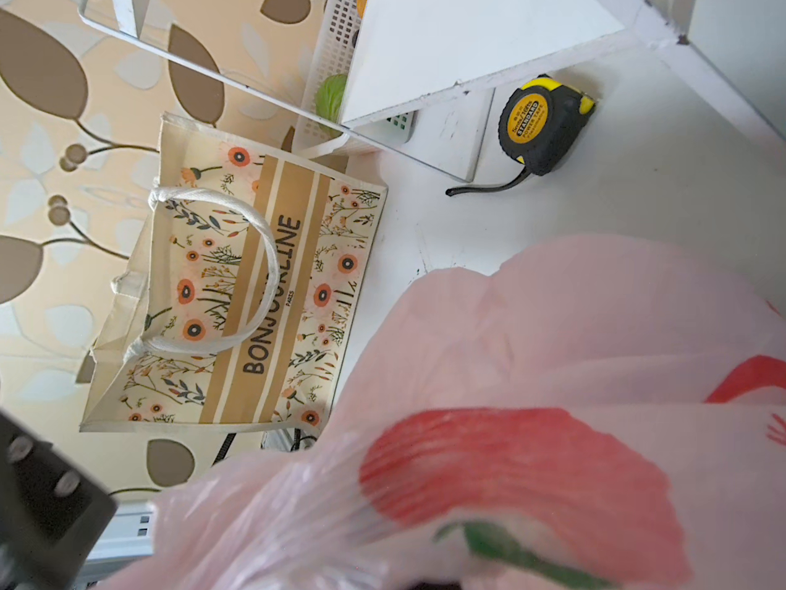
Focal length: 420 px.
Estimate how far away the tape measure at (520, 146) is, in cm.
37.5
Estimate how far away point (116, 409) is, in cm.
47.9
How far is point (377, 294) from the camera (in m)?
0.572
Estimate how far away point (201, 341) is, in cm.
49.3
